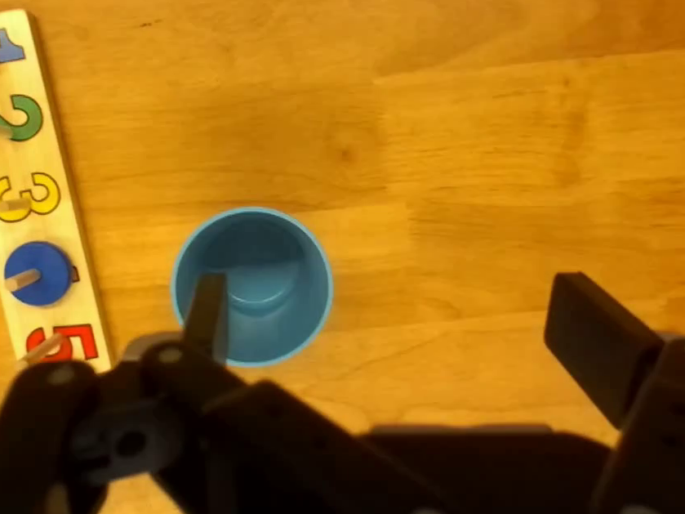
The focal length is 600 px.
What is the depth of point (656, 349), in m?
0.12
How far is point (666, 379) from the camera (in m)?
0.10
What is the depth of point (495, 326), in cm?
37.0
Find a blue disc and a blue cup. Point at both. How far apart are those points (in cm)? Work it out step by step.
Blue disc: pixel (38, 255), depth ≈ 34.6 cm
Blue cup: pixel (252, 244), depth ≈ 35.9 cm
Offset in the image plane ≈ 12.3 cm
Depth offset = 35.9 - 34.6 = 1.3 cm
Total distance = √(offset in the image plane² + depth offset²) = √(12.3² + 1.3²) = 12.4 cm
